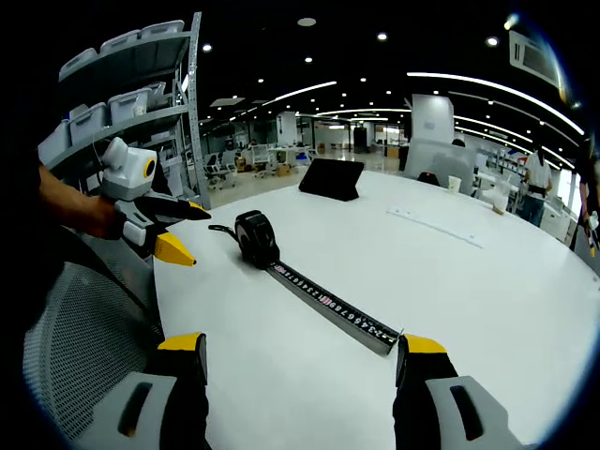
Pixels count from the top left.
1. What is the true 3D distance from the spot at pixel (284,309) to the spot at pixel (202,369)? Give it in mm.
I'd say 171 mm.
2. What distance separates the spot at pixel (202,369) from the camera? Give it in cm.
About 7.6 cm from the camera.
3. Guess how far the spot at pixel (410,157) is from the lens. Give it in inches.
It's about 41.3 in away.
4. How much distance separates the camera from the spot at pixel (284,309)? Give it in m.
I'd say 0.242 m.
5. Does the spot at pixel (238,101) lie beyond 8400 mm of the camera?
No.
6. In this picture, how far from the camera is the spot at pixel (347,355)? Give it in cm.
17.8 cm from the camera.
